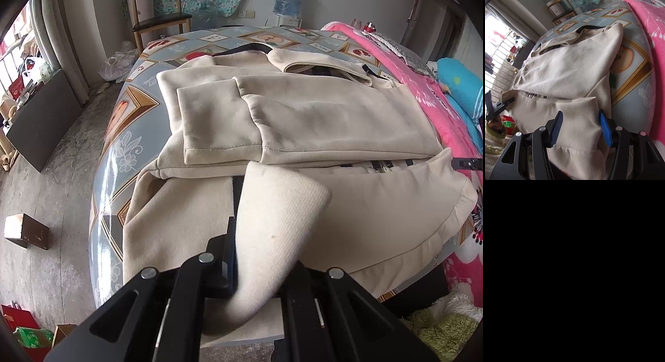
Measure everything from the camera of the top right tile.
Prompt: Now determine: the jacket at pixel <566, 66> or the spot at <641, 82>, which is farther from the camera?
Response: jacket at pixel <566, 66>

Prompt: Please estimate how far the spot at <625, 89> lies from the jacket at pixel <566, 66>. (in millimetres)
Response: 131

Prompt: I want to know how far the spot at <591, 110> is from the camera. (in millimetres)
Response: 114

